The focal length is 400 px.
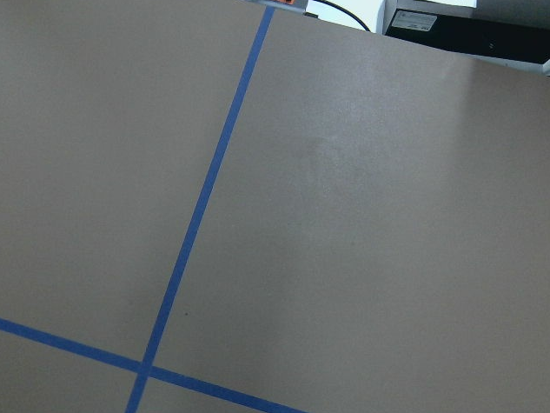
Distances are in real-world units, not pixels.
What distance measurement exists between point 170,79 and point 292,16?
0.153 metres

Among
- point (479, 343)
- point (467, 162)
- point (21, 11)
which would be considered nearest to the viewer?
point (479, 343)

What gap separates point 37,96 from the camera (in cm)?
42.7

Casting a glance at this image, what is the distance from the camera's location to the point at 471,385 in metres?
0.370

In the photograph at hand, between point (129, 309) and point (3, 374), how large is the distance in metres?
0.125

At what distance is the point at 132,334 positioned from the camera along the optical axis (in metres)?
0.376

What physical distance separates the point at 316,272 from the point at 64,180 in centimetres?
27.1

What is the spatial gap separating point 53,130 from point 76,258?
139 millimetres

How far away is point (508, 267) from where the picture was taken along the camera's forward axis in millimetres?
394

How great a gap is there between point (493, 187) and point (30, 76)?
0.505m

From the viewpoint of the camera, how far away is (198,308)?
1.255 ft

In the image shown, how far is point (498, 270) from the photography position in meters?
0.393

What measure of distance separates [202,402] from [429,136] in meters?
0.345

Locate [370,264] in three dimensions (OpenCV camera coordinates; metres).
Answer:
(0.094, 0.057, 0.393)

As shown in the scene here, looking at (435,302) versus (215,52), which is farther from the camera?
(215,52)

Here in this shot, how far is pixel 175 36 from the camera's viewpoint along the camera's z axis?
44.5cm

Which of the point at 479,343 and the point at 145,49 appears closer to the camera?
the point at 479,343

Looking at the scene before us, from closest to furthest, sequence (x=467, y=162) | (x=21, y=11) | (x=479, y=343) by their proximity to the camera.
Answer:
(x=479, y=343) → (x=467, y=162) → (x=21, y=11)

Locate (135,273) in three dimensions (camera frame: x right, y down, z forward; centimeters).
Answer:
(-13.6, 6.5, 38.8)

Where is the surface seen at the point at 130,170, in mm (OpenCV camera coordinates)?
(-148, -37, 411)

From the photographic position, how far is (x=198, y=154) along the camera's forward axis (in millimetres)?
415

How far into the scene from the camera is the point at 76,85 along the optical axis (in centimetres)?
43.0

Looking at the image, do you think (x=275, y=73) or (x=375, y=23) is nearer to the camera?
(x=275, y=73)
